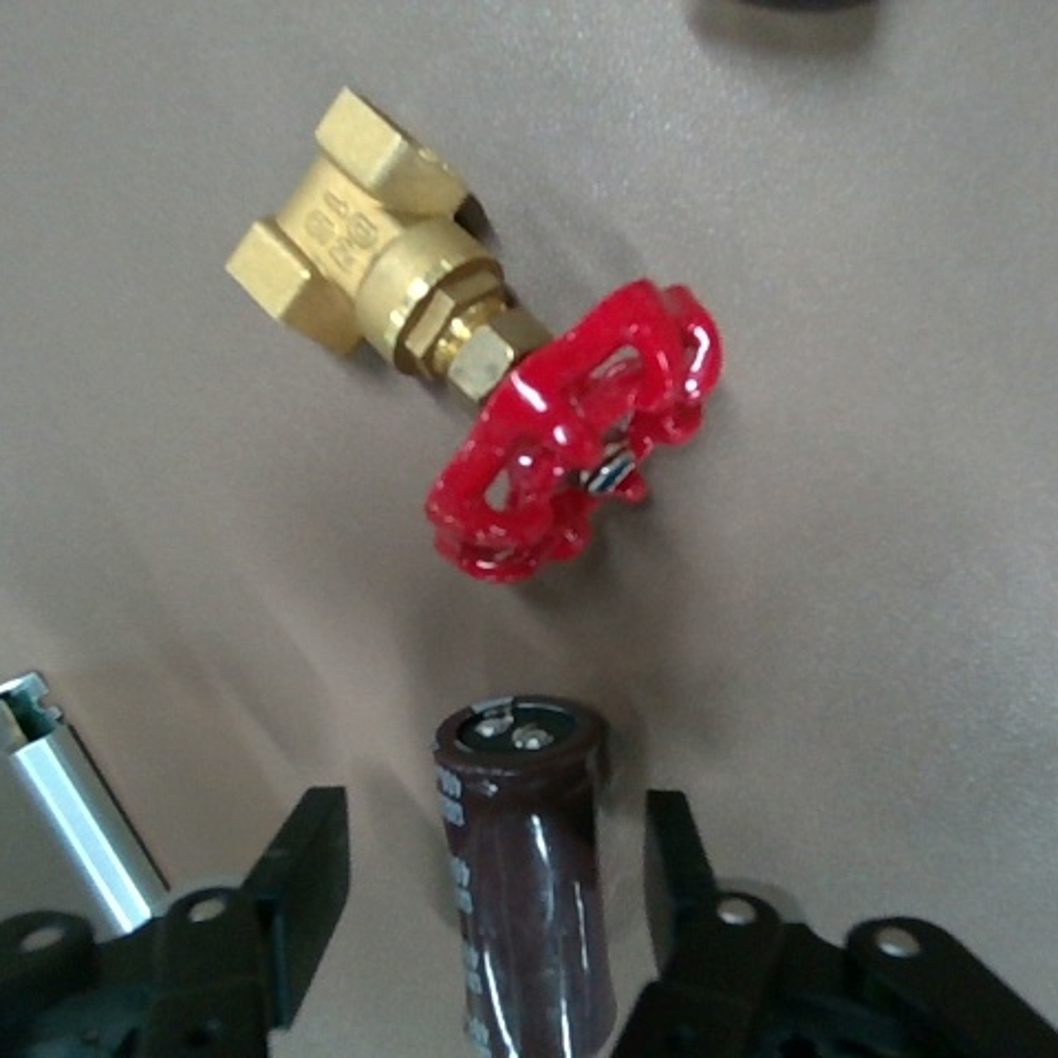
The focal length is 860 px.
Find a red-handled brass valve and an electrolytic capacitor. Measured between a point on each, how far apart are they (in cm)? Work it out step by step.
Red-handled brass valve: pixel (574, 430), depth ≈ 10.5 cm
Electrolytic capacitor: pixel (521, 862), depth ≈ 13.8 cm
Difference across the image ≈ 6.6 cm
Depth difference = 13.8 - 10.5 = 3.3 cm
Straight-line distance = √(difference across the image² + depth difference²) = √(6.6² + 3.3²) = 7.4 cm
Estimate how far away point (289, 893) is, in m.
0.12
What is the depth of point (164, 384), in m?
0.16
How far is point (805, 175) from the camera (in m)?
0.14
